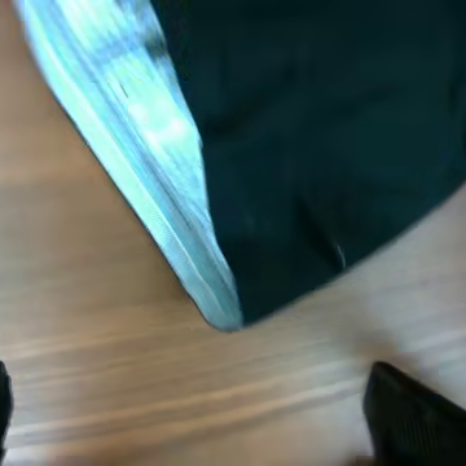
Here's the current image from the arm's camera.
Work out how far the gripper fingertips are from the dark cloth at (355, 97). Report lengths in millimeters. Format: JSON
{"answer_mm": 387}
